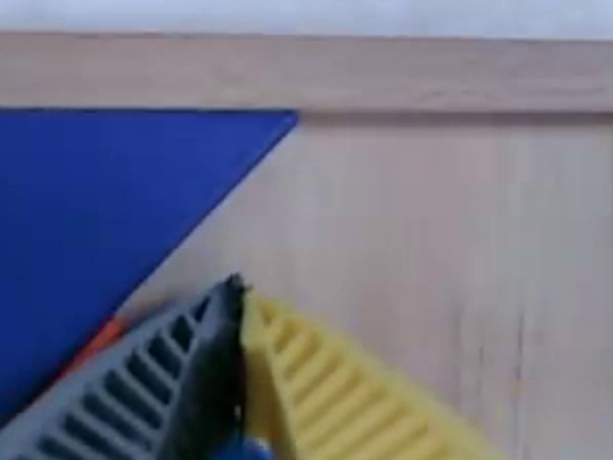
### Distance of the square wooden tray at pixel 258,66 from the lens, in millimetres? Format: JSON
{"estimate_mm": 123}

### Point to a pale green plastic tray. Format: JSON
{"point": null}

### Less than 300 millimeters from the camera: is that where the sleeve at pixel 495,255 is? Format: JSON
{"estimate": null}

